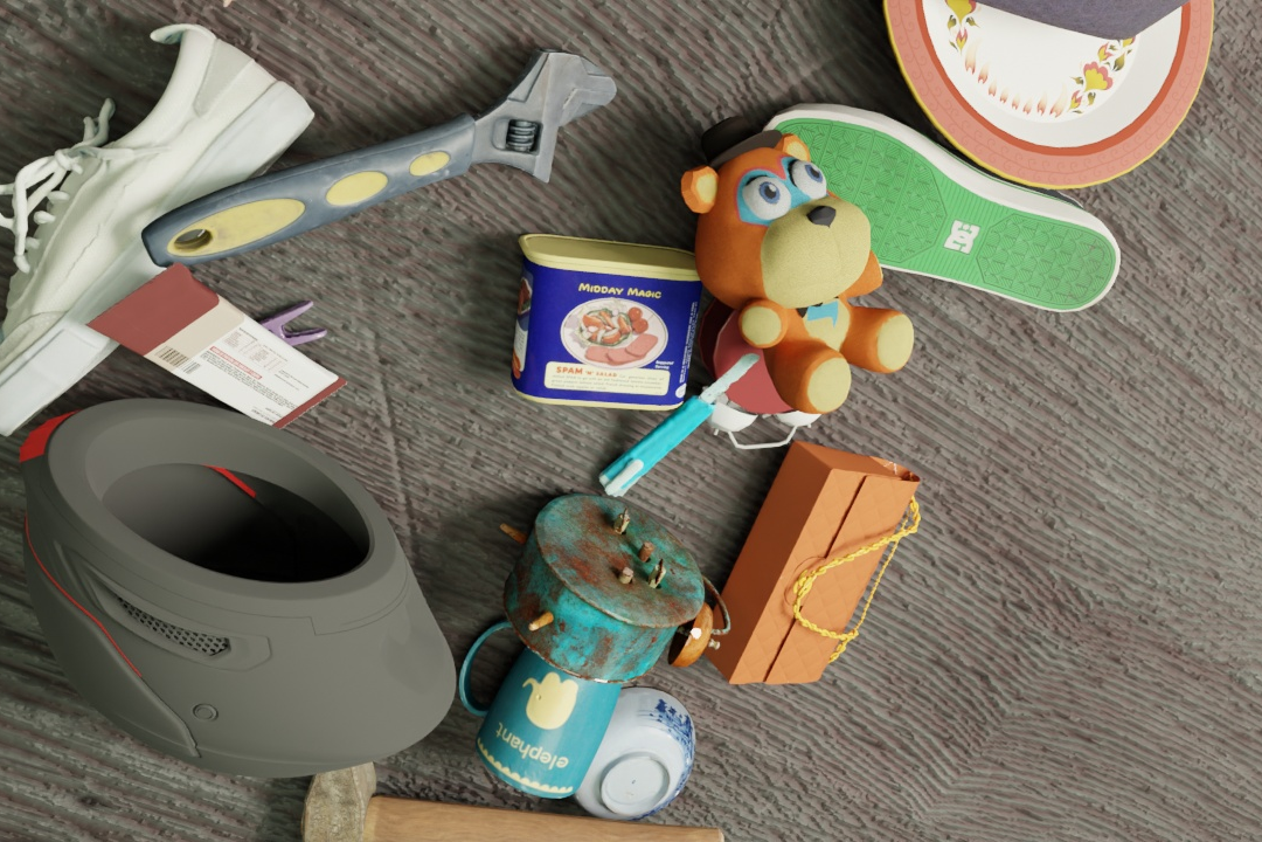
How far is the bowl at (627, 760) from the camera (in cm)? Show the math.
Endpoints: (670, 694), (613, 819)
Real span ~ 10.3 cm
Span in the image = sqrt((670 - 613)**2 + (819 - 694)**2) = 137 px
Focal length ~ 1070 px
Distance = focal length * real span / span in the image = 1070 * 10.3 / 137 = 80.4 cm
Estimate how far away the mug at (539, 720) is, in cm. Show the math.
Endpoints: (460, 671), (598, 748)
Real span ~ 11.1 cm
Span in the image = sqrt((598 - 460)**2 + (748 - 671)**2) = 158 px
Distance = focal length * real span / span in the image = 1070 * 11.1 / 158 = 75.2 cm
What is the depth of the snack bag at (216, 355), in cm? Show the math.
Endpoints: (129, 293), (321, 401)
Real span ~ 12.3 cm
Span in the image = sqrt((321 - 129)**2 + (401 - 293)**2) = 220 px
Distance = focal length * real span / span in the image = 1070 * 12.3 / 220 = 59.8 cm
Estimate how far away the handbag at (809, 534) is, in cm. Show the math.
Endpoints: (860, 454), (751, 683)
Real span ~ 18.2 cm
Span in the image = sqrt((860 - 751)**2 + (683 - 454)**2) = 254 px
Distance = focal length * real span / span in the image = 1070 * 18.2 / 254 = 76.7 cm
